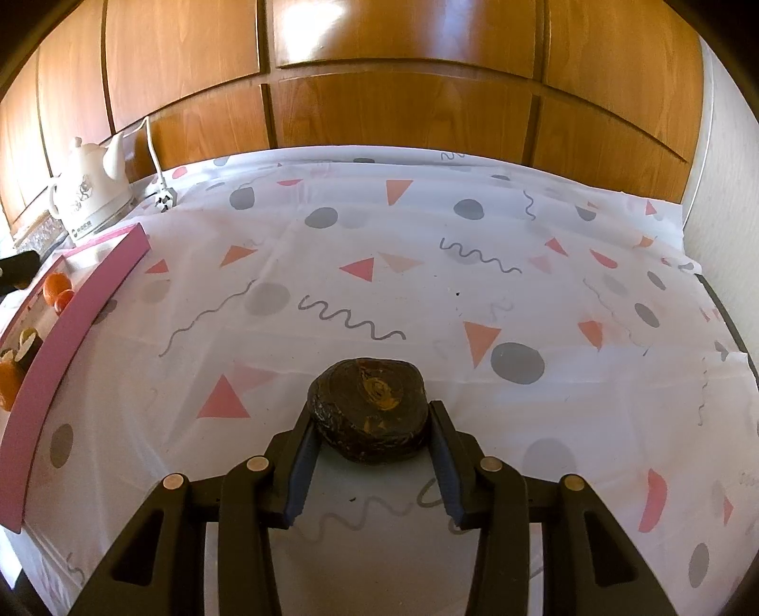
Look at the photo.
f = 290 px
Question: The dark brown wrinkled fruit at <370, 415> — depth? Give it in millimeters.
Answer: About 101 millimeters from the camera.

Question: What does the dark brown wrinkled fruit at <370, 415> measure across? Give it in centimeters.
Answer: I'd estimate 4 centimeters.

